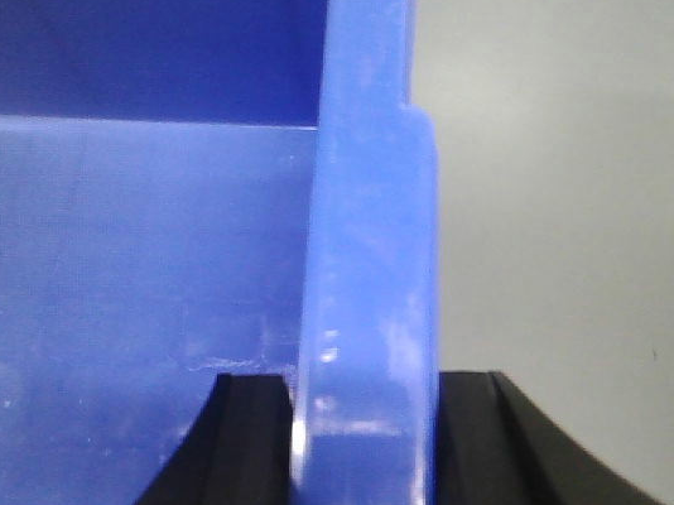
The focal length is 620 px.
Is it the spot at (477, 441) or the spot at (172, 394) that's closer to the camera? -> the spot at (477, 441)
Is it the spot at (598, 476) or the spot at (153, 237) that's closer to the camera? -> the spot at (598, 476)
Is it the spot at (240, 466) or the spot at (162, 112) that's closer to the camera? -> the spot at (240, 466)
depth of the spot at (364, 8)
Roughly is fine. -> 5 inches
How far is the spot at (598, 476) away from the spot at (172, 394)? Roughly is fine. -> 9 inches
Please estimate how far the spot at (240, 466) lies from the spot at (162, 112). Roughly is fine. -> 10 inches
